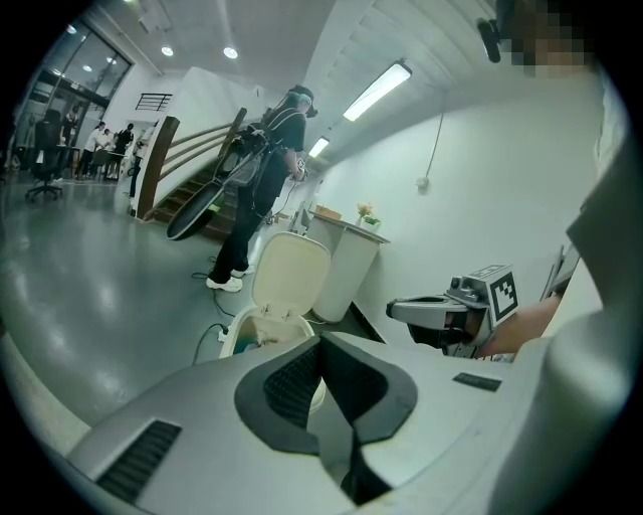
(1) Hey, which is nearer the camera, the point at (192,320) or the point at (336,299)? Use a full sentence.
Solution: Out of the point at (192,320) and the point at (336,299), closest to the camera is the point at (192,320).
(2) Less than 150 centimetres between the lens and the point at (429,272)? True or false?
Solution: True
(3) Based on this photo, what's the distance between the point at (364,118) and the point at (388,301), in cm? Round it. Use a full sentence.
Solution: The Euclidean distance from the point at (364,118) to the point at (388,301) measures 297 centimetres.
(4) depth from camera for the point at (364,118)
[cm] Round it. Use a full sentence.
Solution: The camera is separated from the point at (364,118) by 208 centimetres.
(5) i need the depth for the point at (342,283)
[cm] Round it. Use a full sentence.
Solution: In this image, the depth of the point at (342,283) is roughly 113 centimetres.
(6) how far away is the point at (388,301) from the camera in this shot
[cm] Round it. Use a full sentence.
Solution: The z-distance from the camera to the point at (388,301) is 116 centimetres.
